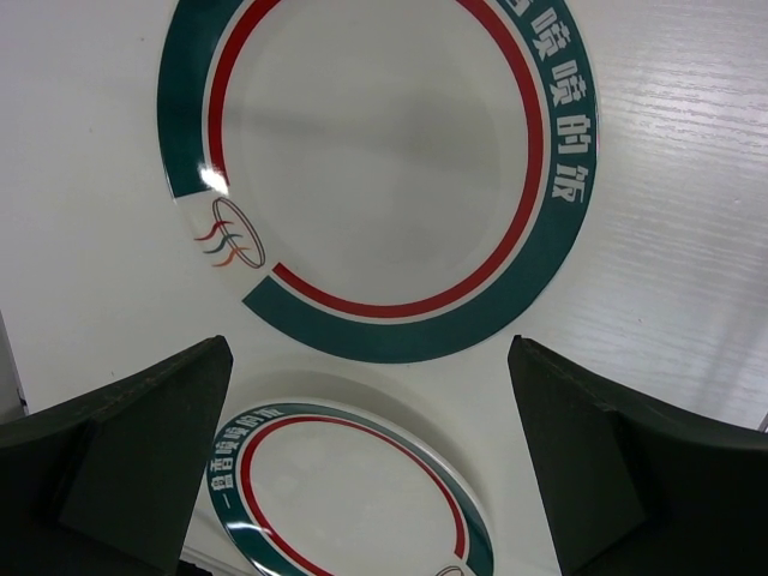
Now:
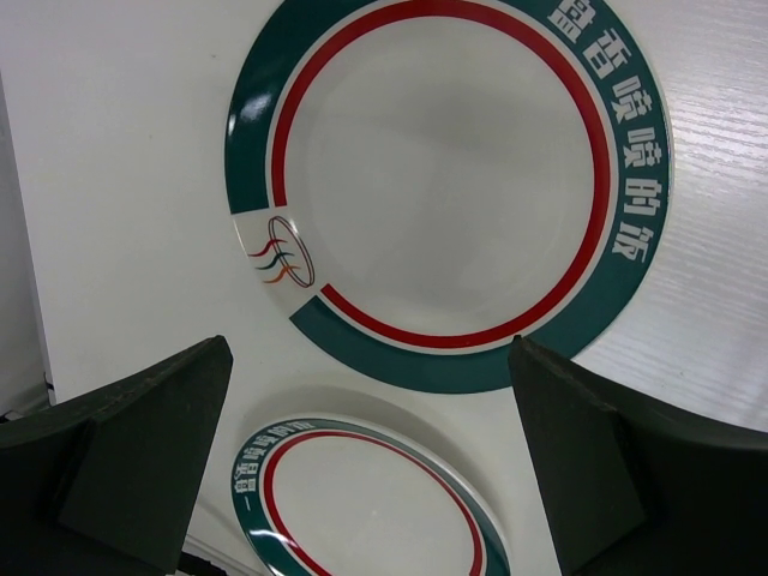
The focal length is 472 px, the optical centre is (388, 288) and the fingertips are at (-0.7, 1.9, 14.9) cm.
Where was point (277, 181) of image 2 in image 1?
[216, 160]
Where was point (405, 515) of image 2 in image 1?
[385, 499]
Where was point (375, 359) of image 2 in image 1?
[333, 335]
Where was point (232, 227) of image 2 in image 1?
[176, 212]
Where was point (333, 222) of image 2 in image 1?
[276, 198]
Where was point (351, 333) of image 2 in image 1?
[306, 310]
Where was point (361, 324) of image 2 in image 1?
[316, 301]
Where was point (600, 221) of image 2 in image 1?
[537, 167]
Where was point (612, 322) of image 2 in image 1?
[559, 269]
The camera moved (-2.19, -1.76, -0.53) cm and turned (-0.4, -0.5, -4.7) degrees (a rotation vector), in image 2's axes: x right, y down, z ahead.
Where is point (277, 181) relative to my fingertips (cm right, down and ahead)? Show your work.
Match in image 1: (216, 160)
Lens distortion: small
Corrected for the turn = (216, 160) rotated by (0.4, 0.5, 4.7) degrees = (231, 143)
Disparity in x = 231 - 277 = -46 px
Pixels from centre = 231 - 388 = -157 px
Depth = (focal length * move right - pixels from centre * move ahead) / disparity = (472 * (-2.19) - (-157) * (-0.53)) / (-46) = (-1033.68 - 83.21) / (-46) = -1116.89 / (-46) = 24.3 cm
Right of the camera = (x - centre x) * depth / focal length = (277 - 388) * 24.3 / 472 = -5.7 cm
Down from the camera = (y - centre y) * depth / focal length = (181 - 288) * 24.3 / 472 = -5.5 cm
Offset = (right, down, depth) - fingertips = (-5.7, -5.5, 24.3) - (-0.7, 1.9, 14.9) = (-5.0, -7.4, 9.4) cm
Between the fingers? no
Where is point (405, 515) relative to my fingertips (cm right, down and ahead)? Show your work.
Match in image 1: (385, 499)
Lens distortion: small
Corrected for the turn = (385, 499) rotated by (0.4, 0.5, 4.7) degrees = (372, 494)
Disparity in x = 372 - 405 = -33 px
Pixels from centre = 372 - 388 = -16 px
Depth = (focal length * move right - pixels from centre * move ahead) / disparity = (472 * (-2.19) - (-16) * (-0.53)) / (-33) = (-1033.68 - 8.48) / (-33) = -1042.16 / (-33) = 31.6 cm
Right of the camera ≈ 1.1 cm
Down from the camera ≈ 15.3 cm
Offset = (right, down, depth) - fingertips = (1.1, 15.3, 31.6) - (-0.7, 1.9, 14.9) = (1.8, 13.4, 16.7) cm
Between the fingers? no
